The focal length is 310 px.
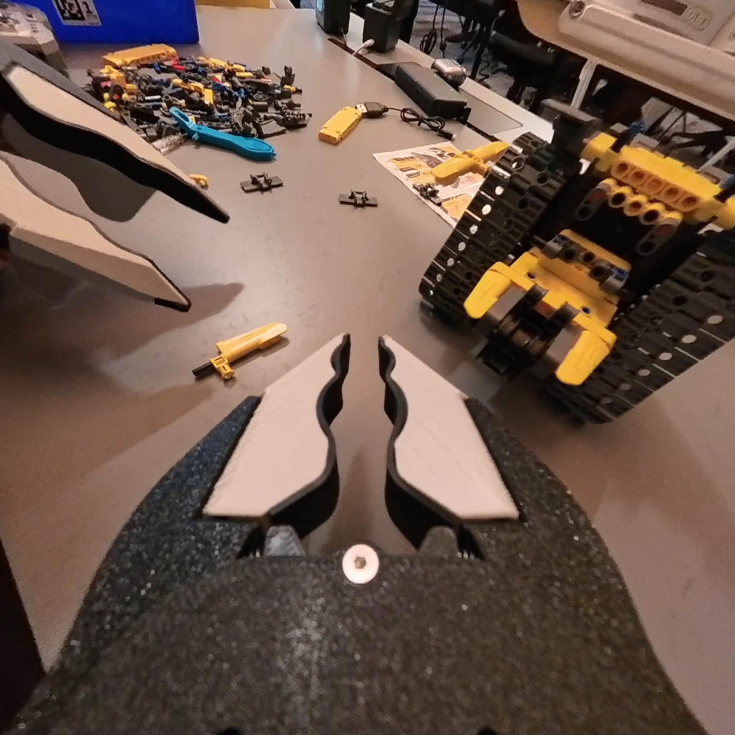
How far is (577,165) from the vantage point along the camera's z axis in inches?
6.42

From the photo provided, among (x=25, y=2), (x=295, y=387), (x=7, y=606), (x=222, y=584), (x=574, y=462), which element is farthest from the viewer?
(x=25, y=2)

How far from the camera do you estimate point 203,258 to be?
0.765 ft

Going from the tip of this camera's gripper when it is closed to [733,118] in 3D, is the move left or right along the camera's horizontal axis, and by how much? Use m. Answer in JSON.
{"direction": "right", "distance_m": 0.285}

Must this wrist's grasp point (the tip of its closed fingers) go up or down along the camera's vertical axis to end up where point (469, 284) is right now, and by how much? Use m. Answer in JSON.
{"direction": "up", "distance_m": 0.040}

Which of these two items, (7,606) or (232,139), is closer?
(7,606)

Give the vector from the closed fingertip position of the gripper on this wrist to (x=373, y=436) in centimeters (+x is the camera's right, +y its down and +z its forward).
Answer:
(0.3, 5.5, 2.9)

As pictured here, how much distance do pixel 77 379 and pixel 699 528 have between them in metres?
0.37

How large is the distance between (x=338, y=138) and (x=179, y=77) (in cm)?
21.4

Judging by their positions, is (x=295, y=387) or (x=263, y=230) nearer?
(x=295, y=387)

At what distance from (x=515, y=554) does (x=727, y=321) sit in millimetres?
172

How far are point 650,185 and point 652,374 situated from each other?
94mm

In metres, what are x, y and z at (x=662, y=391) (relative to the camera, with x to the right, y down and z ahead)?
(0.227, 0.018, 0.238)

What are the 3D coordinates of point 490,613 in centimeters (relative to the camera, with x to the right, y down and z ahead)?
(1.8, 3.7, 4.6)

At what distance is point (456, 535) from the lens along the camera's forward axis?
0.06 metres

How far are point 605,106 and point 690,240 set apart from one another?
166.02 inches

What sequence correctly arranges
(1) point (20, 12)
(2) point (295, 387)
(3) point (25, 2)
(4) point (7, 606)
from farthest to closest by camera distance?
(3) point (25, 2) → (1) point (20, 12) → (4) point (7, 606) → (2) point (295, 387)

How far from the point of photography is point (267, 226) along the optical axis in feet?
0.87

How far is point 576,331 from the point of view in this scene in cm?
15.1

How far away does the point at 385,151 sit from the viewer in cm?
37.0

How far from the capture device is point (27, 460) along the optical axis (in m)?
0.15

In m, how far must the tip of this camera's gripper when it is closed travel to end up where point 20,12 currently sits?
0.53

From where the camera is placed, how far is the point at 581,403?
19.3cm

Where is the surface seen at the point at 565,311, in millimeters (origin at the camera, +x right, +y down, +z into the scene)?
(95, -27, 147)

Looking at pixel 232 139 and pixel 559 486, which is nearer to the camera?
pixel 559 486

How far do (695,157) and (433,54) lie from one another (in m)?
2.70

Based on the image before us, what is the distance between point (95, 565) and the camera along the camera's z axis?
131 millimetres
